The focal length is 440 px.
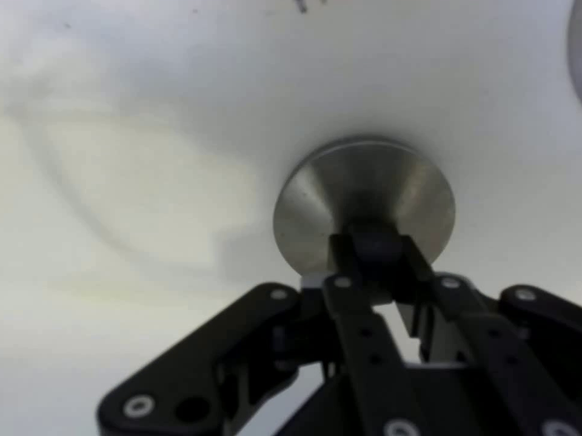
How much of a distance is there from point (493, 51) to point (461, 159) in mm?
42

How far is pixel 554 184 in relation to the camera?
18.8 centimetres

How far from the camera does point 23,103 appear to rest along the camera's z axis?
0.560 ft

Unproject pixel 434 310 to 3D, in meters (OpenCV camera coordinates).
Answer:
(0.038, 0.025, 0.118)

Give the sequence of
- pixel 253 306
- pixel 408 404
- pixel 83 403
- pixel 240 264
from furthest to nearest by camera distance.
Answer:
pixel 83 403 > pixel 240 264 > pixel 253 306 > pixel 408 404

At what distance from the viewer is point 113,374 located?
228 mm

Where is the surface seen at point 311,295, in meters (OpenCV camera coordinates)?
(0.006, 0.022, 0.129)

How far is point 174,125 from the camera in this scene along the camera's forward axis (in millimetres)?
175

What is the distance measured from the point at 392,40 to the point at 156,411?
0.139 meters

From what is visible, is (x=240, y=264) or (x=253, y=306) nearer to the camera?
(x=253, y=306)

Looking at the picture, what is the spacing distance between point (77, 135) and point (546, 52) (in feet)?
0.590

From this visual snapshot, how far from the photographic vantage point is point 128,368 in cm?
22.8

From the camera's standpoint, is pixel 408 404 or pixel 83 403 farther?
pixel 83 403

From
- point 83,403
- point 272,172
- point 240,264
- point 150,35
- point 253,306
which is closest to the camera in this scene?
point 253,306

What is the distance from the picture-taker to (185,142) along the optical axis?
0.587 feet

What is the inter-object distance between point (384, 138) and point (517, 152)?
55 mm

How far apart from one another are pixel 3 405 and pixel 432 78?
0.263 m

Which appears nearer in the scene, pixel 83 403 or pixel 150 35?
pixel 150 35

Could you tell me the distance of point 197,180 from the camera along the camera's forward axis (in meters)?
0.188

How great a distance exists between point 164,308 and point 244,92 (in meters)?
0.118

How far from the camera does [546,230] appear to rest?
0.659ft

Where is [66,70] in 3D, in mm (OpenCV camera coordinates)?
(-83, -55, 164)

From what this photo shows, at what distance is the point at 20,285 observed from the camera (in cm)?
21.6
